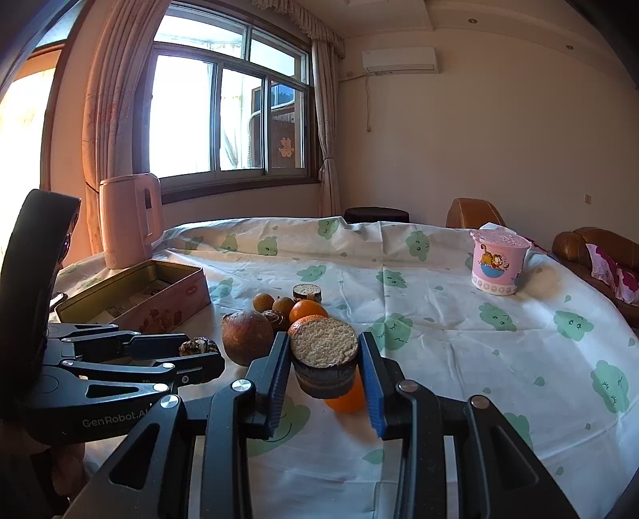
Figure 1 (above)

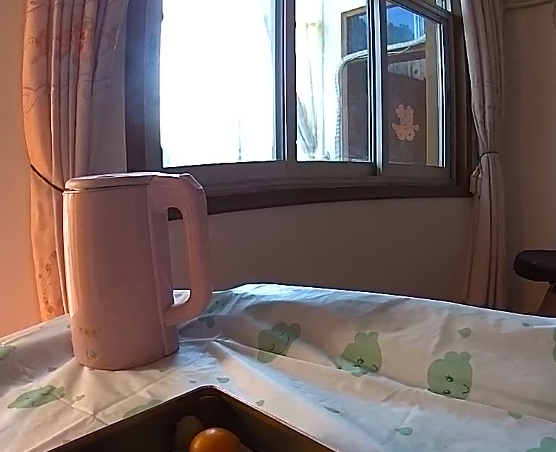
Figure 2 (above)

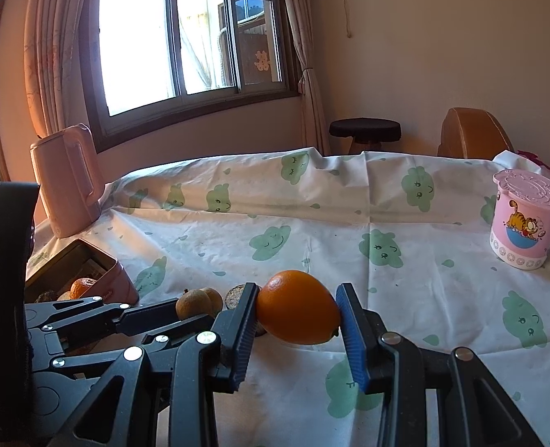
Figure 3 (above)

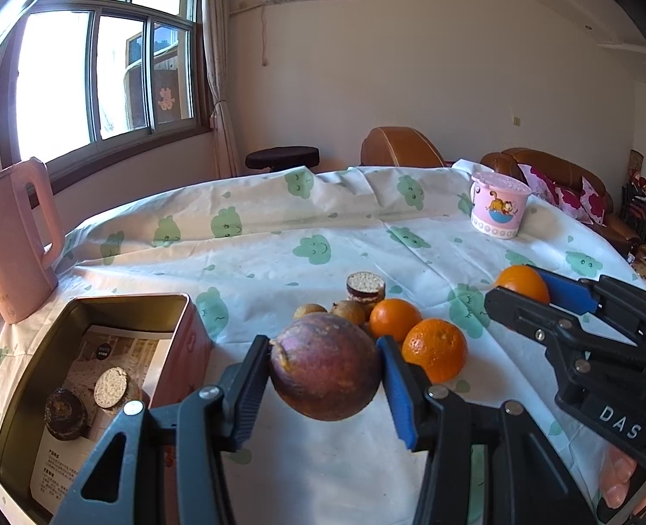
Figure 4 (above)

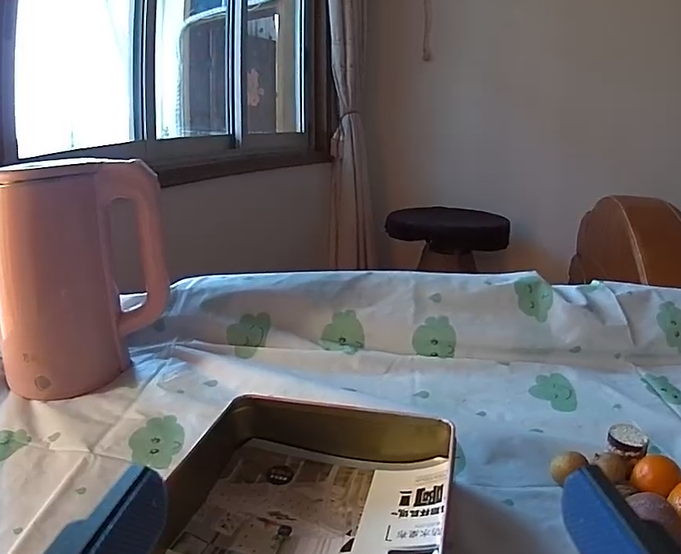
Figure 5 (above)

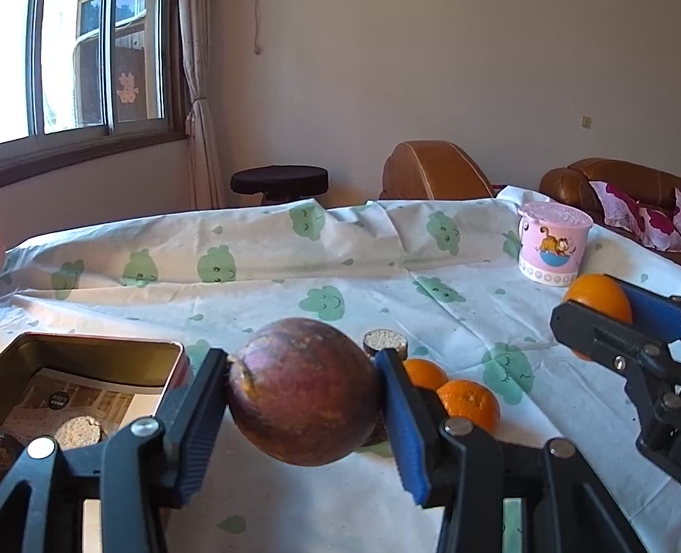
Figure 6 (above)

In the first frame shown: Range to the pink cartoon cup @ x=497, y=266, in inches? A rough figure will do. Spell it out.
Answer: Eleven inches
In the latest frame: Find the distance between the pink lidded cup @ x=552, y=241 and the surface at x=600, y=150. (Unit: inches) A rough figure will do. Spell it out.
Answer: One hundred twelve inches
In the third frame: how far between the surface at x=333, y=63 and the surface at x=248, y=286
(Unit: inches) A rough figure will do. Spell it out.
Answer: One hundred one inches
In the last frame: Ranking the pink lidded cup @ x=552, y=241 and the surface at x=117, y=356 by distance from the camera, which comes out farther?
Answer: The pink lidded cup @ x=552, y=241
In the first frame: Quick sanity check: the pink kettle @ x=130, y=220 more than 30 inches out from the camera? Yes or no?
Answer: No
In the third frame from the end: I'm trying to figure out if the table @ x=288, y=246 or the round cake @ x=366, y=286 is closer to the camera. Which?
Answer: The round cake
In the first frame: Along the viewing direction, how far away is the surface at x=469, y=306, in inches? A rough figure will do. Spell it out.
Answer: Eleven inches
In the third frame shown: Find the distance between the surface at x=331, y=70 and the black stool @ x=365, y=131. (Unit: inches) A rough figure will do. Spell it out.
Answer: Thirty-five inches
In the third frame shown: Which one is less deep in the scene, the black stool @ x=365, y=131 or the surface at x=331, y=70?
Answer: The black stool @ x=365, y=131
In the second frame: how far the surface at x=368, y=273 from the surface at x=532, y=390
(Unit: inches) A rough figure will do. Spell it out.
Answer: Fifty-nine inches
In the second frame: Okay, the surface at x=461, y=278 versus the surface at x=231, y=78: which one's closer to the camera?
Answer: The surface at x=231, y=78
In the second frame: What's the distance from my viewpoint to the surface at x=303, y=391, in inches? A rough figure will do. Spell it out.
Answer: Fifteen inches
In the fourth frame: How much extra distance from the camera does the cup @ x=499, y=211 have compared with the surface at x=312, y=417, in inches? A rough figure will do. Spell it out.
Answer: Nine inches
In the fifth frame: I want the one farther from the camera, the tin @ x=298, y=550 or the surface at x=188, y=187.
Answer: The surface at x=188, y=187
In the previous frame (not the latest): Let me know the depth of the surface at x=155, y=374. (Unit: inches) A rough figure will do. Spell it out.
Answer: Seventeen inches
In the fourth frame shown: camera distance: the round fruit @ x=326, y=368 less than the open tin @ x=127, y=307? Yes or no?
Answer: Yes
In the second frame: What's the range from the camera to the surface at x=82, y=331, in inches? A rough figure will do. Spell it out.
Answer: Eighteen inches
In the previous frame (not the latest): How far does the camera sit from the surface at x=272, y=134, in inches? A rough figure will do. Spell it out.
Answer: Eighty-four inches
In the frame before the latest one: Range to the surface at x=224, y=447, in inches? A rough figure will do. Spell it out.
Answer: Twelve inches
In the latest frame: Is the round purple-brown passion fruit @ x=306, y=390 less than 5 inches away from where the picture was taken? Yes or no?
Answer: Yes
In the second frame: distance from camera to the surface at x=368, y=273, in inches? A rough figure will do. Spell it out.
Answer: Seventy-one inches
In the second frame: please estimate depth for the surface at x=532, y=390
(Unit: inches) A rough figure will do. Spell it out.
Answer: Twelve inches
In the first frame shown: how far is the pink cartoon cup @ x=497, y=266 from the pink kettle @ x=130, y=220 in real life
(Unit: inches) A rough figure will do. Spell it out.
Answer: Twenty-eight inches
